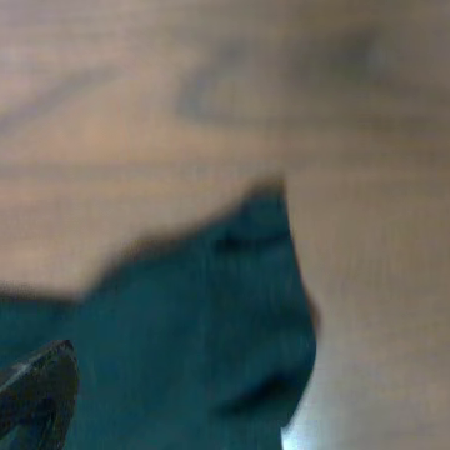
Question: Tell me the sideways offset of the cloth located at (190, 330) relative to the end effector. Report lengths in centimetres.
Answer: Approximately 4.7 cm left.

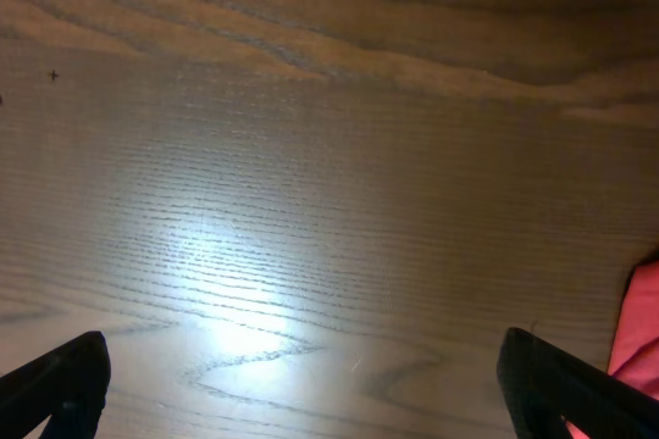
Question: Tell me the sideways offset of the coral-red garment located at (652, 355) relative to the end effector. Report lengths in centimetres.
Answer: Approximately 24.2 cm right.

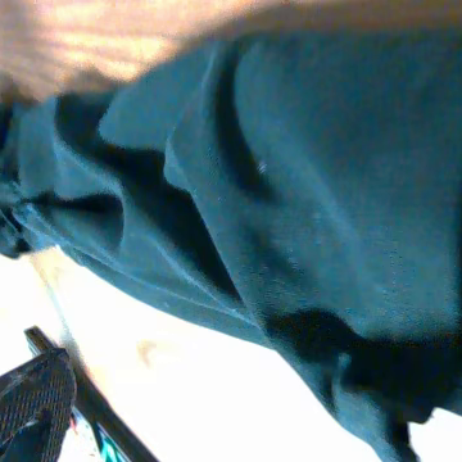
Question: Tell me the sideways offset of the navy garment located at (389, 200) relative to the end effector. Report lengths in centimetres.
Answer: Approximately 2.8 cm right.

